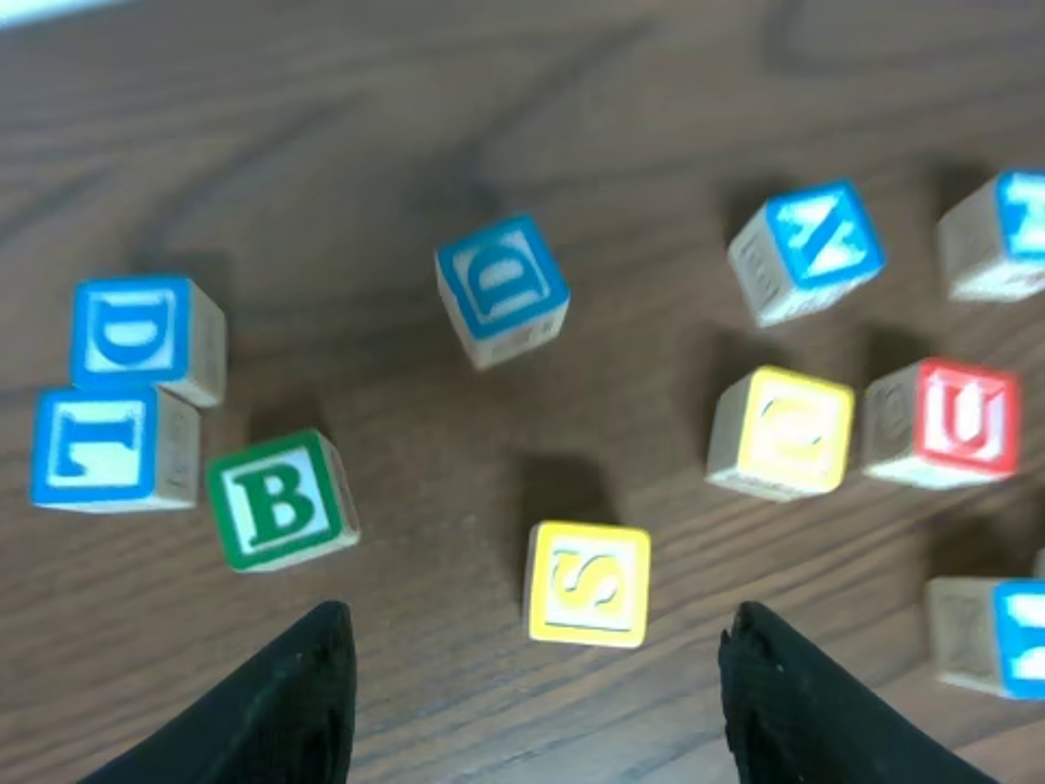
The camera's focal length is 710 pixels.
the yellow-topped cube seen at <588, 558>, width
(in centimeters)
Roughly 3.2 centimeters.
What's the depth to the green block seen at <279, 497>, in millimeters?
It's about 182 millimeters away.
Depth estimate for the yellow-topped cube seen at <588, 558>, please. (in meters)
Somewhere near 0.185 meters.
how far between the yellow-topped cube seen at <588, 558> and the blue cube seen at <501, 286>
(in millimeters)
Straight line: 78 millimeters.
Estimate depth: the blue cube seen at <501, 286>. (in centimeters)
Approximately 20.0 centimeters.
